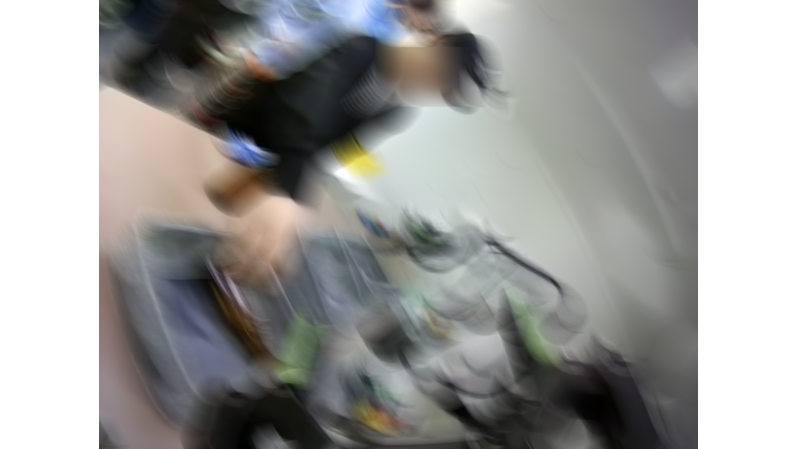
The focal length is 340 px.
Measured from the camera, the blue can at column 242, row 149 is 732mm away.
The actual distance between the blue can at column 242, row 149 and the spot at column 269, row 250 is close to 419mm.
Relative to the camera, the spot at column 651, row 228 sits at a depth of 2340mm.
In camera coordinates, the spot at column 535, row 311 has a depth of 1017mm.
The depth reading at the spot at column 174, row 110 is 1863mm.
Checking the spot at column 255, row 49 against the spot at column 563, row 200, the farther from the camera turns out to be the spot at column 563, row 200.
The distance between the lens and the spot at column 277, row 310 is 547mm.
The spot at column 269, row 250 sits 434mm from the camera.
